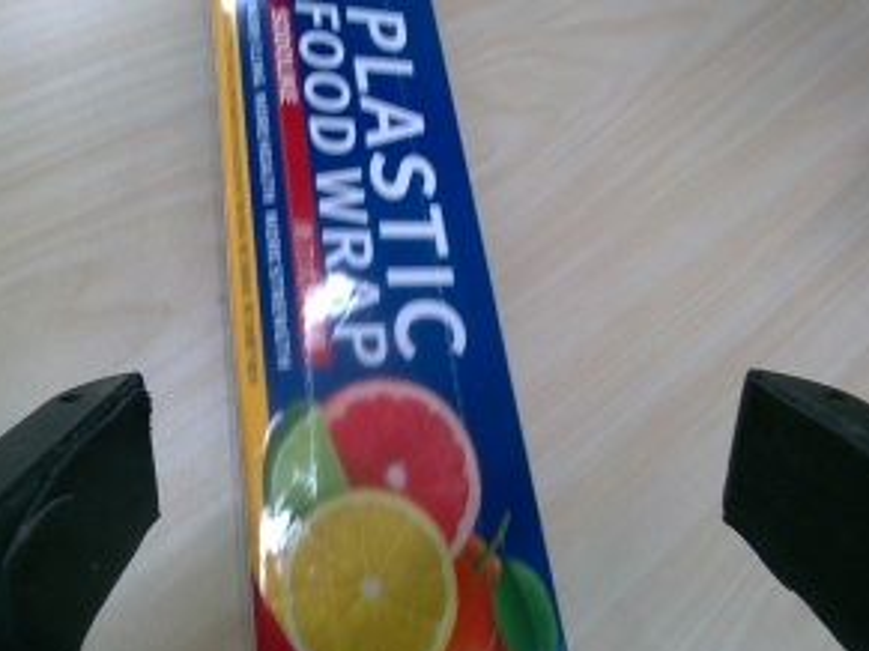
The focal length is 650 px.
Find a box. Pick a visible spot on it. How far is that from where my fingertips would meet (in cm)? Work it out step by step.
Where the fingertips would meet: at (431, 401), depth ≈ 11.4 cm
Box: at (410, 619), depth ≈ 10.4 cm
Ahead = object depth - fingertip depth = 10.4 - 11.4 = -1.0 cm
Right of the fingertips ≈ -0.4 cm
Down from the fingertips ≈ 3.5 cm
Distance = √(ahead² + right² + down²) = √((-1.0)² + (-0.4)² + 3.5²) = 3.7 cm
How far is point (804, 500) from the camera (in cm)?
8.1
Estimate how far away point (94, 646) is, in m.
0.140
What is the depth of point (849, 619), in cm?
7.5
